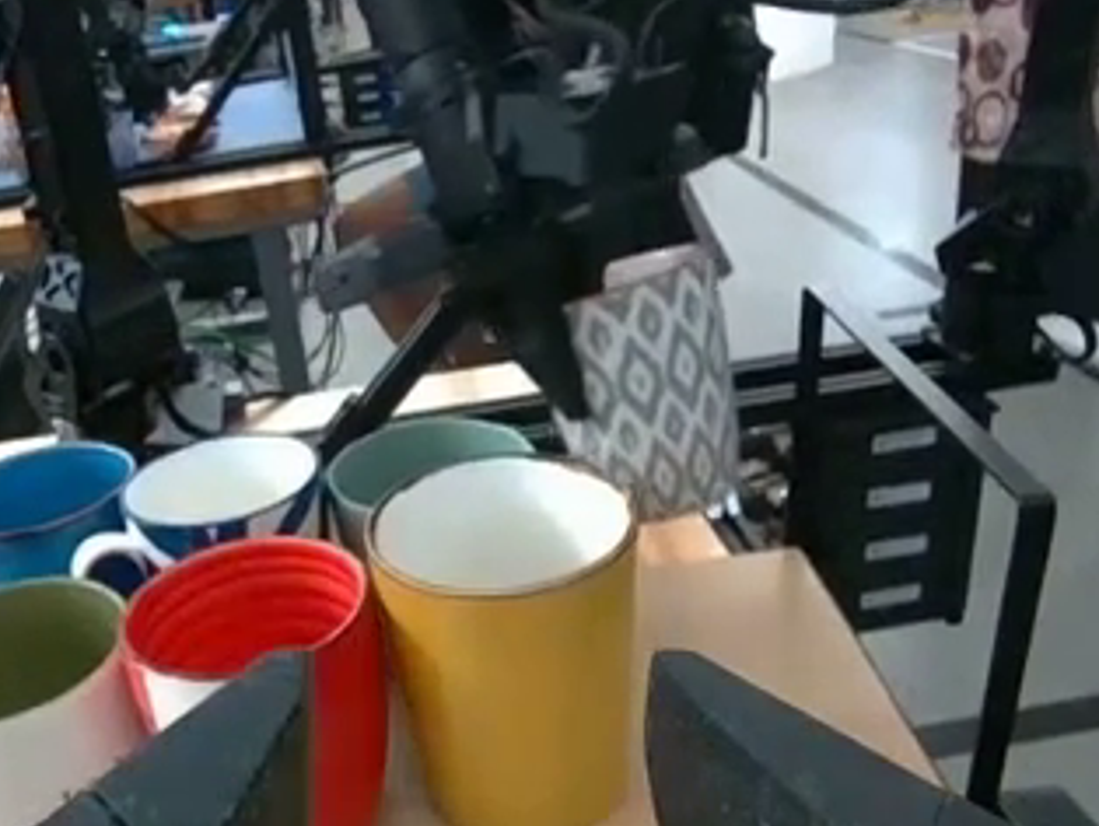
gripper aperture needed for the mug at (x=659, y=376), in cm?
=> About 6.3cm.
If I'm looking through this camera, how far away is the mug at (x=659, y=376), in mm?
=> About 471mm.
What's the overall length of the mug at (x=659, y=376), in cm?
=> About 11.2cm.
